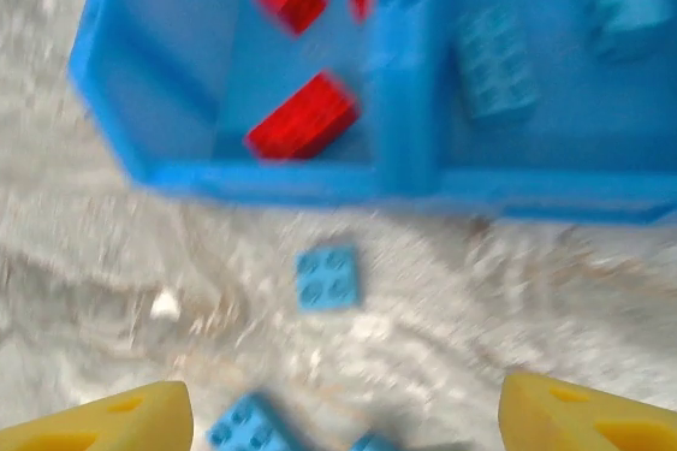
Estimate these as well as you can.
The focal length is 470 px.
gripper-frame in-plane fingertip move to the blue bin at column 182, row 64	9.4 cm to the left, 3.8 cm up
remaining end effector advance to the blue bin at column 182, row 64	22.2 cm
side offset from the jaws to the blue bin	9.4 cm to the left
